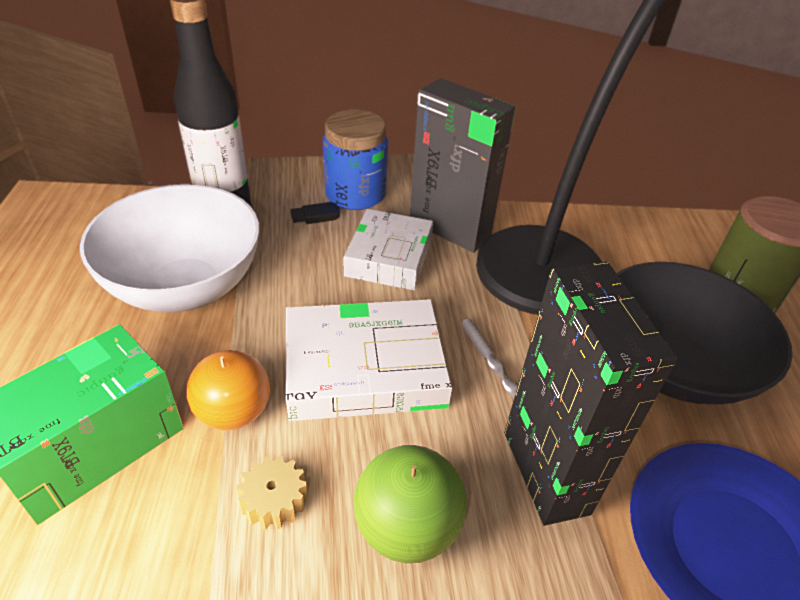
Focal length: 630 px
**Which is at less depth: the box located at x=364, y=360 or pixel x=576, y=485?
A. the box located at x=364, y=360
B. pixel x=576, y=485**
B

**Which is closer to the camera if you compare pixel x=31, y=174 and the gear located at x=272, y=492?
A. pixel x=31, y=174
B. the gear located at x=272, y=492**
B

**Can you measure the box located at x=364, y=360 to the gear located at x=272, y=492?
A. 288 mm
B. 622 mm
C. 133 mm
D. 1345 mm**
C

**What's the camera's distance to pixel x=373, y=252?
A. 359 mm
B. 638 mm**
B

**is pixel x=116, y=414 closer than 200 mm to the camera
A. Yes
B. No**
B

**At what distance from the camera does pixel x=31, y=122 appear?
A. 1397 mm
B. 2050 mm
C. 3006 mm**
A

**Measure pixel x=576, y=485 to pixel x=31, y=122, straight line.
A. 5280 mm
B. 2764 mm
C. 1447 mm**
C

